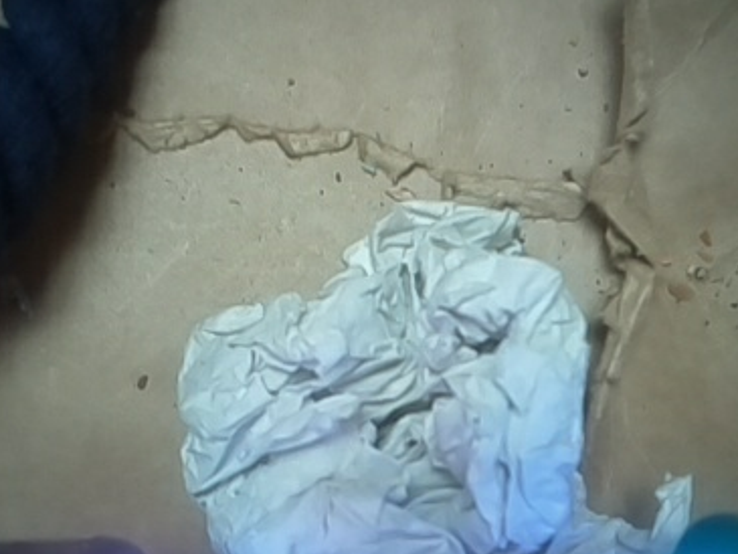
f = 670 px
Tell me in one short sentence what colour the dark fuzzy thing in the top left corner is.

It is dark navy blue.

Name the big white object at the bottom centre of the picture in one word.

Paper

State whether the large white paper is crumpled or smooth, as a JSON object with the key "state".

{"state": "crumpled"}

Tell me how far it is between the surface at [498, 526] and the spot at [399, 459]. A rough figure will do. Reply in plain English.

They're about 1 cm apart.

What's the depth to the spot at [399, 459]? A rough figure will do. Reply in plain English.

Its depth is about 7 cm.

